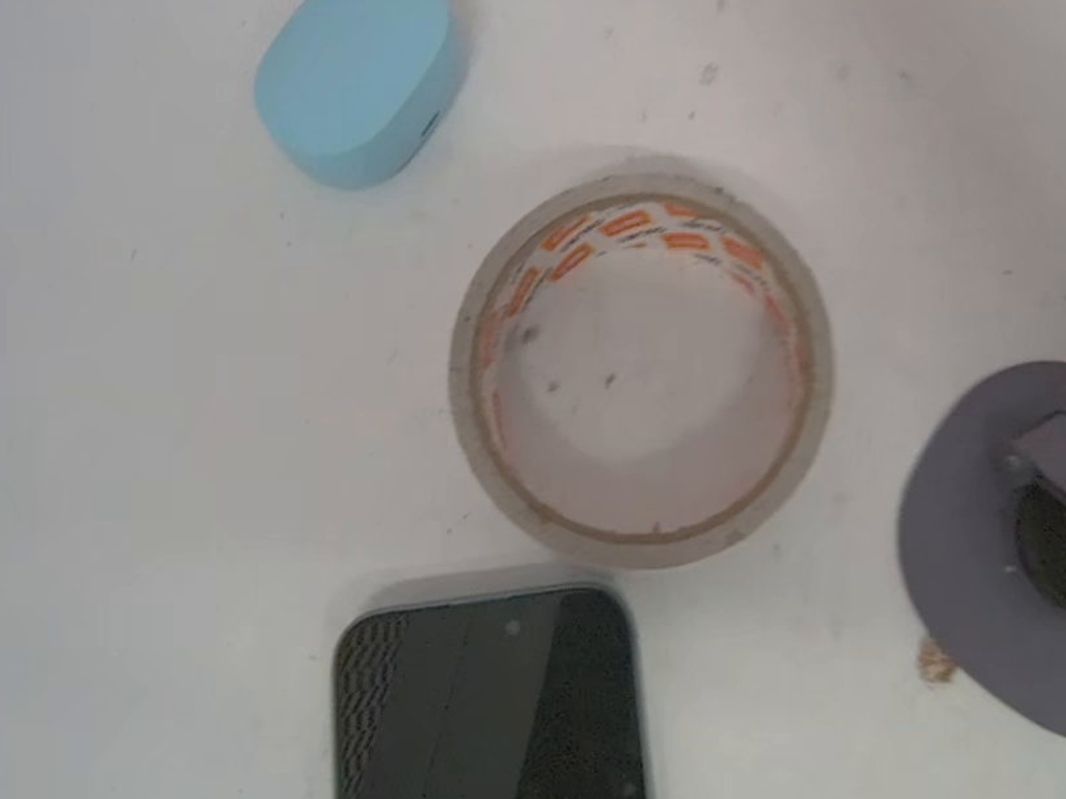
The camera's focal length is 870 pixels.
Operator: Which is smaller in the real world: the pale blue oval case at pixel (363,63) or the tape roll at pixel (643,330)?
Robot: The pale blue oval case
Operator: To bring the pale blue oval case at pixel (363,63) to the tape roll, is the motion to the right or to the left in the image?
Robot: Right
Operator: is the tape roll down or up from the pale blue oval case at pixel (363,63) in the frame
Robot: Down
